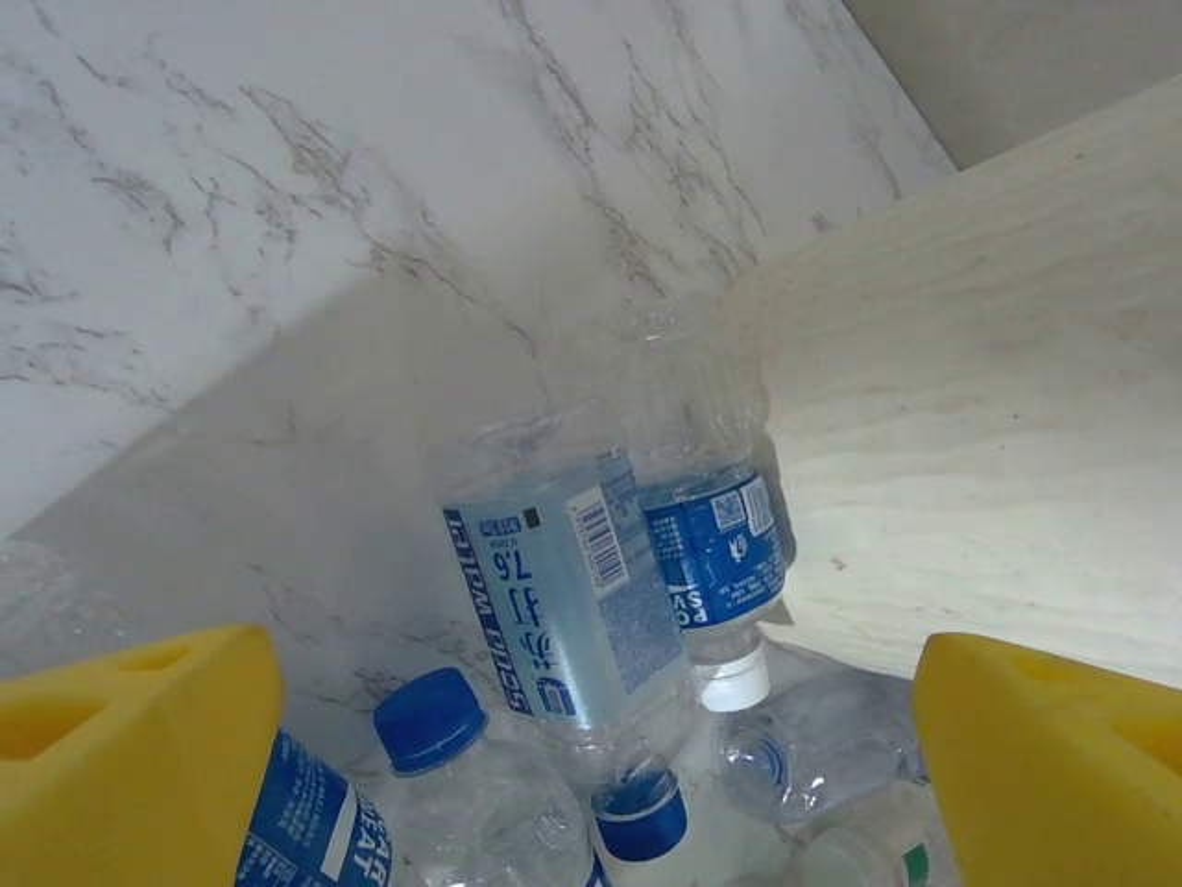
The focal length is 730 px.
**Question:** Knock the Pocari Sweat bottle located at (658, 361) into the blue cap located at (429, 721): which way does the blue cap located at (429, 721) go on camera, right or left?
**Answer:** Left.

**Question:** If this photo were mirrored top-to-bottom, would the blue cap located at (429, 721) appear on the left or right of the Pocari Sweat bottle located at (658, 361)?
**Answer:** Left.

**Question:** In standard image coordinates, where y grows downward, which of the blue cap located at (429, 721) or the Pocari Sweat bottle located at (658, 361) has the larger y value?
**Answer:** The blue cap.

